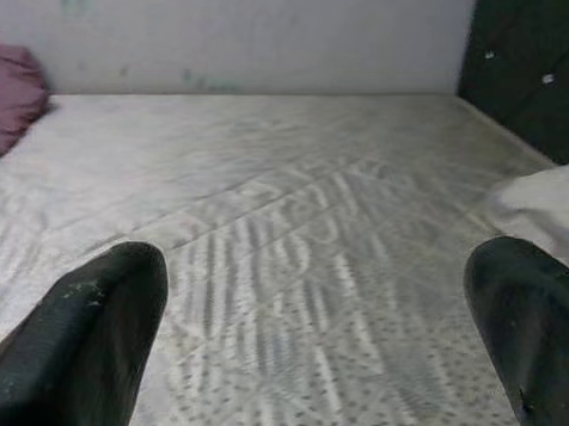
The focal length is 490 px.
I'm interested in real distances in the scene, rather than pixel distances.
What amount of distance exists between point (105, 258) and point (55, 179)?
0.944 meters

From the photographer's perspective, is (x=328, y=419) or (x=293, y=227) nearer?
(x=328, y=419)

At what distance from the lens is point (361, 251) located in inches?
29.82

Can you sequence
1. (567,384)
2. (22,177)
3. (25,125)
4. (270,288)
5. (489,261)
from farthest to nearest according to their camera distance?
1. (25,125)
2. (22,177)
3. (270,288)
4. (489,261)
5. (567,384)

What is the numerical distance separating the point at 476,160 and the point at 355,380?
71.2 cm

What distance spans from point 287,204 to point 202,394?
1.419ft

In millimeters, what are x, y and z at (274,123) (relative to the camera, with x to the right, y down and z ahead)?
(-26, -224, 1238)

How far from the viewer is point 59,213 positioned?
0.826m

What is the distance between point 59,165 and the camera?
3.237 ft

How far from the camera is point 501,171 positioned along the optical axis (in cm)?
103.5

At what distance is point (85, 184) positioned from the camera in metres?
0.919

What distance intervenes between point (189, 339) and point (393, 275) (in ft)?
1.009

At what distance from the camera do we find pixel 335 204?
88.2cm

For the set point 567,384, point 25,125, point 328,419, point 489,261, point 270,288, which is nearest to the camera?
point 567,384

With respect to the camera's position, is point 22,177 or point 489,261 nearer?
point 489,261

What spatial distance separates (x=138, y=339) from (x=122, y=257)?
0.015 m

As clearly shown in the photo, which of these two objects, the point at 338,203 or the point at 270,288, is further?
the point at 338,203

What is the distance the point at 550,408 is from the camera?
0.071m

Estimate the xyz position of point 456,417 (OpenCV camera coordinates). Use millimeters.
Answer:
(178, 212, 491)

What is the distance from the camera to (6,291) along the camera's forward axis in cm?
64.6

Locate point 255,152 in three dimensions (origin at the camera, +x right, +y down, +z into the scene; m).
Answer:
(-0.064, -0.132, 1.074)

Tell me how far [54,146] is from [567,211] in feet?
3.250

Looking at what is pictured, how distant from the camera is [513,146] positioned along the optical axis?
1.157 metres
